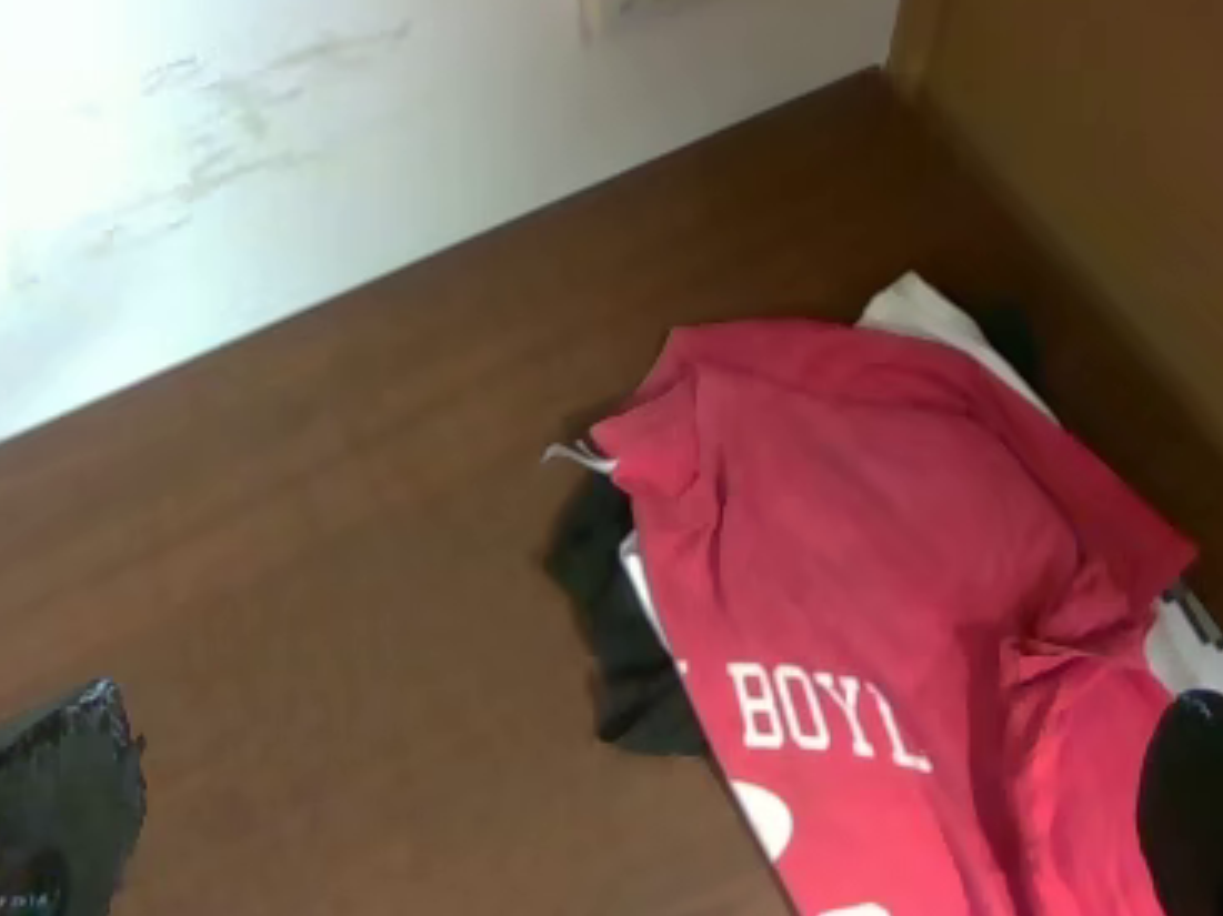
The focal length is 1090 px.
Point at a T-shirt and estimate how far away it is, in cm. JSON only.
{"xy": [908, 564], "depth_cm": 57.4}
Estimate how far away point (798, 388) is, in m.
0.631
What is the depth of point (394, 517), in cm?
61.6
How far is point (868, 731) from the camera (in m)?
0.525
